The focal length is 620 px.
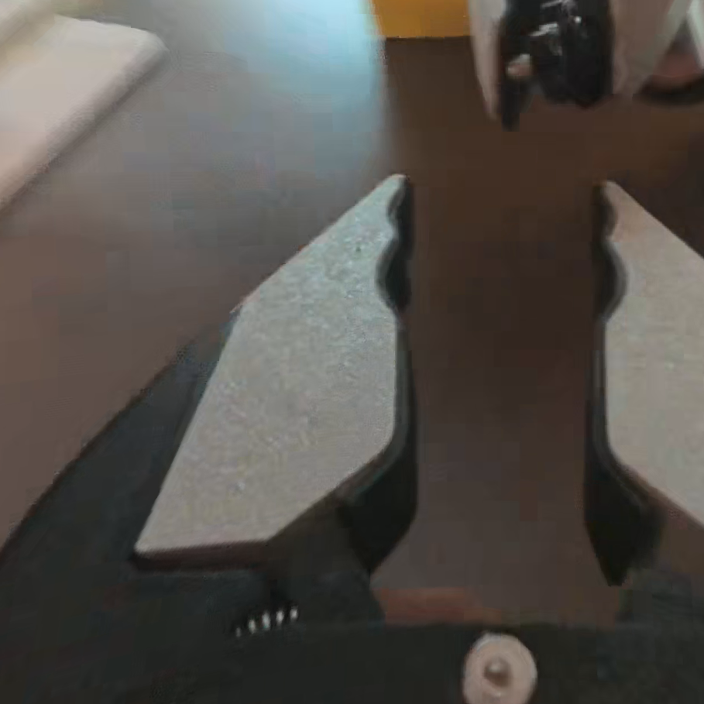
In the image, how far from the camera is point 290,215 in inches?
11.33

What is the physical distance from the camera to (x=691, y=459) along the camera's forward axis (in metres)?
0.067

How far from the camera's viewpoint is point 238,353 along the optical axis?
0.094 metres

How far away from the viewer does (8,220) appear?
0.316 m

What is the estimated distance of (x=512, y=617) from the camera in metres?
0.184
